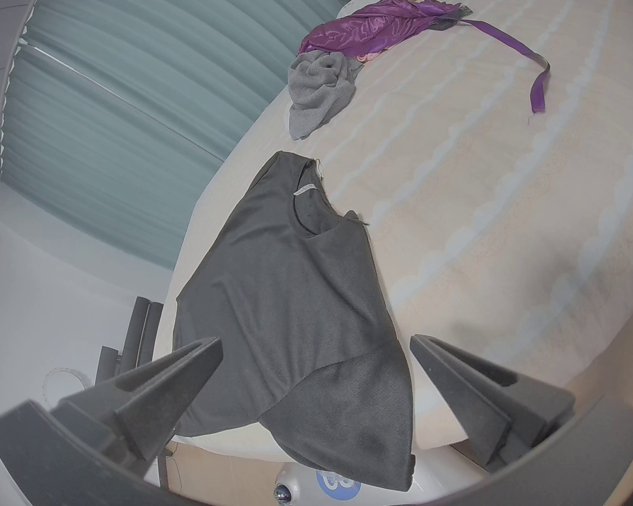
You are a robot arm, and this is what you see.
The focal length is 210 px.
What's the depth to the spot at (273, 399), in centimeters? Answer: Around 18.9 centimeters.
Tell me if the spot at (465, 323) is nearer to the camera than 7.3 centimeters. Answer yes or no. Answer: no
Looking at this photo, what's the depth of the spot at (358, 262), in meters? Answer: Roughly 0.180 meters.
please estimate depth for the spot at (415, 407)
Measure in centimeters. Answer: Looks like 11.5 centimeters.
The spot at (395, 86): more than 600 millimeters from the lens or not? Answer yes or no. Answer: no
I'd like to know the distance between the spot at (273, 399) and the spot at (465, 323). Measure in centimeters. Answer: About 19.2 centimeters, straight-line.
